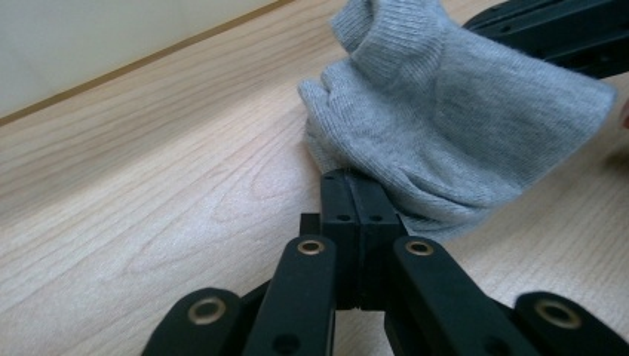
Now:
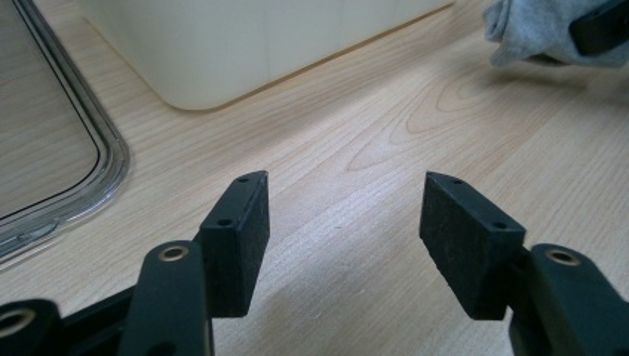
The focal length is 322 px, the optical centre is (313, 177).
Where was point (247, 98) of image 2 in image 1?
[21, 119]
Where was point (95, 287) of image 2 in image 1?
out of view
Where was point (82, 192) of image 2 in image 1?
out of view
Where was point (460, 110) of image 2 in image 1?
hidden
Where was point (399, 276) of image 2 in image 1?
out of view
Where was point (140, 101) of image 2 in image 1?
out of view
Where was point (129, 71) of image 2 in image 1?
out of view
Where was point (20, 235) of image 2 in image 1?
out of view
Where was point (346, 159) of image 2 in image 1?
[129, 250]
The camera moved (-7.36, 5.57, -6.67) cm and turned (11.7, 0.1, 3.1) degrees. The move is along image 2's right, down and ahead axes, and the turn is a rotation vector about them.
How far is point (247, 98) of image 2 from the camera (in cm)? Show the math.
Same point in image 1: (21, 119)
Lens distortion: small
Corrected for the turn = (21, 119) rotated by (-11.7, -0.1, -3.1) degrees = (22, 201)
Parallax in x = 22 - 247 = -225 px
Pixels from centre = 22 - 313 = -291 px
Depth = (focal length * move right - pixels from centre * move ahead) / parallax = (322 * (-7.36) - (-291) * (-6.67)) / (-225) = (-2369.92 - 1940.97) / (-225) = -4310.89 / (-225) = 19.2 cm
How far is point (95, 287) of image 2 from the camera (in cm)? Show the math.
Same point in image 1: out of view, so can't triangulate
Depth by eye ≈ 11.5 cm
